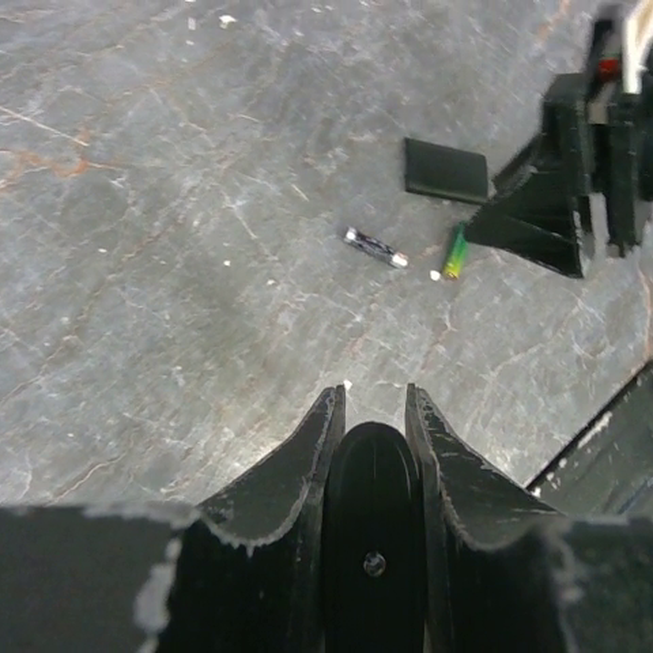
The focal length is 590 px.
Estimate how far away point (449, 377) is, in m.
0.38
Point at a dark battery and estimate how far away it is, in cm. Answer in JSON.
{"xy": [361, 241], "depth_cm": 36.1}
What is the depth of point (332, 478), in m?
0.10
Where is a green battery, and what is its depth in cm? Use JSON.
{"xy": [453, 265], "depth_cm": 38.8}
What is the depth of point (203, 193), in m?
0.33
